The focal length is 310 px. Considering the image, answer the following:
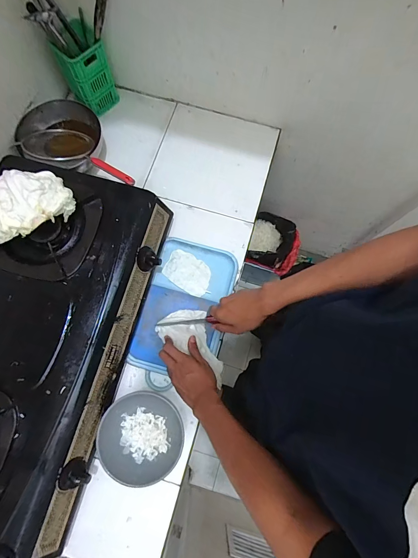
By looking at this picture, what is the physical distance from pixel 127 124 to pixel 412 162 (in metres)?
0.787

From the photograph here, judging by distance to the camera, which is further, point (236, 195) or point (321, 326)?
point (236, 195)

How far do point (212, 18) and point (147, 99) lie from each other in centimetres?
28.9

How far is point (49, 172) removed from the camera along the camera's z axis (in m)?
0.561

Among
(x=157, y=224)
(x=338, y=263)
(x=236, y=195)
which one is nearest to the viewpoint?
(x=338, y=263)

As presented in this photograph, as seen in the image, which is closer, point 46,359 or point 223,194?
point 46,359

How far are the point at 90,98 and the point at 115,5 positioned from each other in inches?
8.15

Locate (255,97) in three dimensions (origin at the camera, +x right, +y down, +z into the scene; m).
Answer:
(0.116, -0.457, 0.773)

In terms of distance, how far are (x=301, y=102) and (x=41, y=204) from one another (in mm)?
645

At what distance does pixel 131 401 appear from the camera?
63.5cm

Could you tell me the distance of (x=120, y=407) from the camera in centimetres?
62.5

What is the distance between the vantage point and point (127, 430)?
622 millimetres

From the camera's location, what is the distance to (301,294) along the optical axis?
49.2cm

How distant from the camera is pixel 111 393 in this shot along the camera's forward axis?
1.981ft

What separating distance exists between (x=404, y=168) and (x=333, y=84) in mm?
349

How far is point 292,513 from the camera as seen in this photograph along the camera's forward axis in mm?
314

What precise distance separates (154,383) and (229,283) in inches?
10.96

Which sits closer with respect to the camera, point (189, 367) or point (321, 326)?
point (321, 326)

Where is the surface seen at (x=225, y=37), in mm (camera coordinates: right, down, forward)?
(34, -509, 645)

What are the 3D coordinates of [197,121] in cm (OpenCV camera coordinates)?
(-3.2, -44.7, 87.3)

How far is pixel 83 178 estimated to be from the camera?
25.16 inches

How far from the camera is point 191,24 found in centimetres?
63.7

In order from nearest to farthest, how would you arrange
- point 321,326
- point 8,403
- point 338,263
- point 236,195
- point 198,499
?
point 321,326, point 338,263, point 8,403, point 236,195, point 198,499
